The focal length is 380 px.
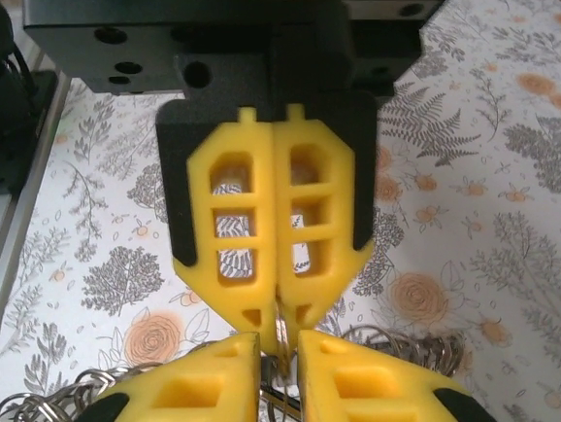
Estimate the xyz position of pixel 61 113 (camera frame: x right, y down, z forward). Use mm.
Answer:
(-251, -112, 424)

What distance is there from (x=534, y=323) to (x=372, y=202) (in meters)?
0.25

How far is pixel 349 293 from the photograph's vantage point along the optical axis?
287 millimetres

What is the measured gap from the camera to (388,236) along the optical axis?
12.49 inches

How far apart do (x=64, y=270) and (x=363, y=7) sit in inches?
11.86

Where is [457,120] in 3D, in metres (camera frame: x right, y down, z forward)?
(0.189, -0.097, 0.404)

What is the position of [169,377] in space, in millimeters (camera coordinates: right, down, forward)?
(-20, 30, 69)

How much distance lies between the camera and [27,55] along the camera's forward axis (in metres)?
0.50

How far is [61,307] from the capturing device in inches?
11.15

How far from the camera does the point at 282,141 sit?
0.288 ft

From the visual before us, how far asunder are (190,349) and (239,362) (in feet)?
0.68

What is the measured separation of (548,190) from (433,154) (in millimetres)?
104

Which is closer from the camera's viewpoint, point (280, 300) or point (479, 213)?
point (280, 300)

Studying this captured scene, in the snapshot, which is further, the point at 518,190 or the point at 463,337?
the point at 518,190

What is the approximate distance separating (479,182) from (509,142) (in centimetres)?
7.0

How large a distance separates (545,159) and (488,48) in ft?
0.67

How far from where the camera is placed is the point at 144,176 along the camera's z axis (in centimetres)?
36.3

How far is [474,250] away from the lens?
30.7 cm

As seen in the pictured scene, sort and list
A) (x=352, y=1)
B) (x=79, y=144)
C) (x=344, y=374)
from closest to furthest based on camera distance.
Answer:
(x=344, y=374) → (x=352, y=1) → (x=79, y=144)

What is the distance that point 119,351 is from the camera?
26.3cm

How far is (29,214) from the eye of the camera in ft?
1.11

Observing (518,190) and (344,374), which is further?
(518,190)

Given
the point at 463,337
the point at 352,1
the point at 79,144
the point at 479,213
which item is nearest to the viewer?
the point at 352,1
